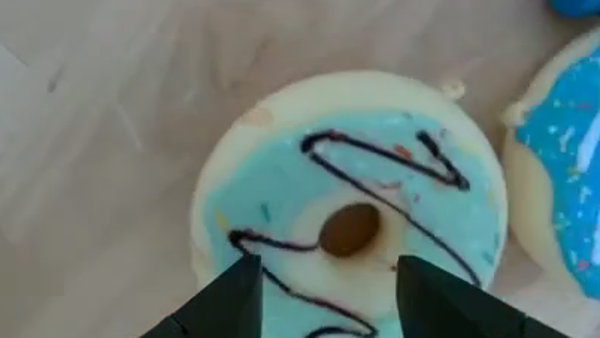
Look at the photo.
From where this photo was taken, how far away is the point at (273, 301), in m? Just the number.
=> 0.121
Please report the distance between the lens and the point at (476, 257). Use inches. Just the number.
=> 5.0
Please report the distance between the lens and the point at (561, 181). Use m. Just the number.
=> 0.131
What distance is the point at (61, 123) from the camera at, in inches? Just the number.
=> 5.0
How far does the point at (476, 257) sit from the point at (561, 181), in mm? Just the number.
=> 31
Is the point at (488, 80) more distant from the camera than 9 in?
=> Nope
